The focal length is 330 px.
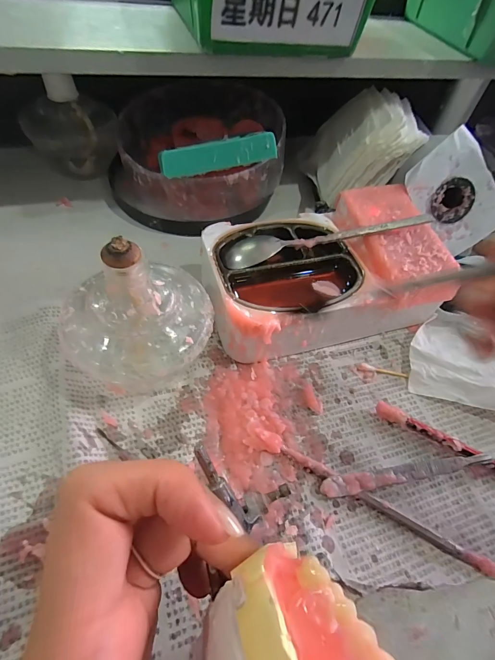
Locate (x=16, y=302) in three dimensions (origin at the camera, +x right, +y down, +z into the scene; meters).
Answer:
(-0.191, -0.022, 0.273)

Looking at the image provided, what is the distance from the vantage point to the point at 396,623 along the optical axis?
0.177 metres

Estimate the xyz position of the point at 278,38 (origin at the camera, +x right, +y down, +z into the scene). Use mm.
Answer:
(24, -230, 261)

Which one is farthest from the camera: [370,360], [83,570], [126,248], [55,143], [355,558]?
[55,143]

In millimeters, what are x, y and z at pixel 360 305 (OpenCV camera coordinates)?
(82, -18, 240)

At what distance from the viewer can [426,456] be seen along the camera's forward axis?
23.3cm

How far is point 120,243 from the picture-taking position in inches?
6.66

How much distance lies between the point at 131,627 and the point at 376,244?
263 mm

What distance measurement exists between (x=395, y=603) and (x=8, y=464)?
237 mm

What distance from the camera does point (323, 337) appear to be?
0.860ft

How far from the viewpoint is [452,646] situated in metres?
0.175

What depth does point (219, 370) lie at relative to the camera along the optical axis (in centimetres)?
25.1

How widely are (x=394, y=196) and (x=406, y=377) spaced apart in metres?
0.159

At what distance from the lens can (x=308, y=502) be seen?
0.675ft

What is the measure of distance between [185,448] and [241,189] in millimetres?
268

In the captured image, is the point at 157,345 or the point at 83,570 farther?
the point at 157,345

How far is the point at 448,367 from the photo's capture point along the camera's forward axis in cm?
26.6

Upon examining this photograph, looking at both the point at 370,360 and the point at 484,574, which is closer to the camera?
the point at 484,574

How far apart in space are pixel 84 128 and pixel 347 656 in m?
0.457

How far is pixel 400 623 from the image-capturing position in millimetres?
178

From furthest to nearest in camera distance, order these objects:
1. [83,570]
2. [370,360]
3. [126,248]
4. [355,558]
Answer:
[370,360] → [355,558] → [126,248] → [83,570]

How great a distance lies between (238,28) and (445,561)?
38.8cm

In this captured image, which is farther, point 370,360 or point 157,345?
point 370,360
